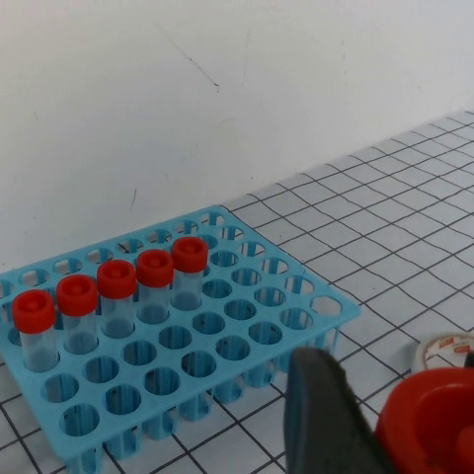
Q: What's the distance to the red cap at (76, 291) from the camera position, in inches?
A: Approx. 17.3 inches
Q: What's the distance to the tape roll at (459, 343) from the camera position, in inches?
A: Approx. 20.9 inches
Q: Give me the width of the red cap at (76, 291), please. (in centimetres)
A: Approx. 2.8 centimetres
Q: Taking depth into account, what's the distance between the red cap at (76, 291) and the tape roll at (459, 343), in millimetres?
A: Approx. 340 millimetres
